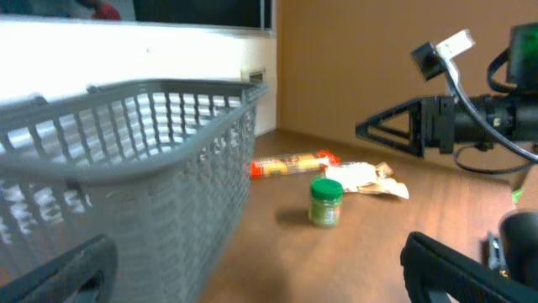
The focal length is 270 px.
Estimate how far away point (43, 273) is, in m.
0.06
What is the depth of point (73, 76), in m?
0.54
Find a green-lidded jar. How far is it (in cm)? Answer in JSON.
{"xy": [325, 188], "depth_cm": 55.1}
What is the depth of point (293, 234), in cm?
54.7
